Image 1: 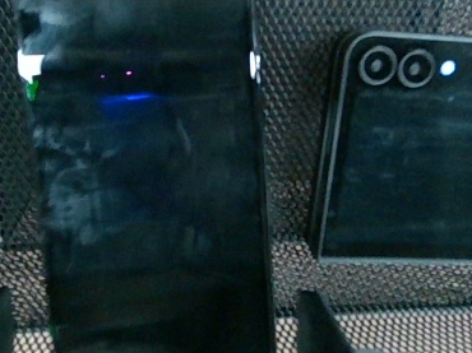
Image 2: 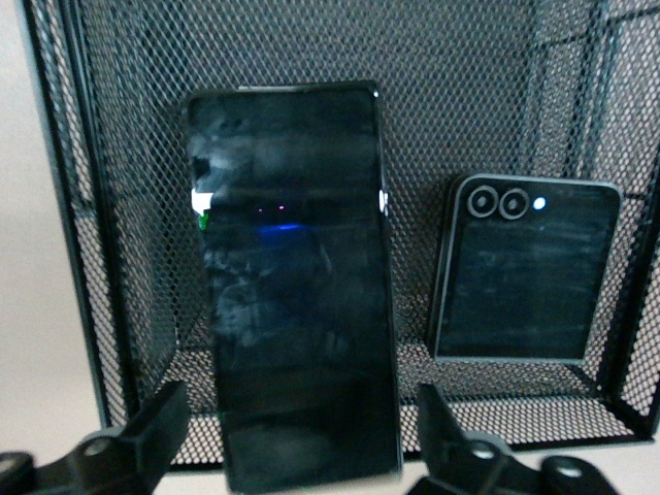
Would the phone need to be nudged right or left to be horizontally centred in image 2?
Left.
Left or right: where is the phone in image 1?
Right.
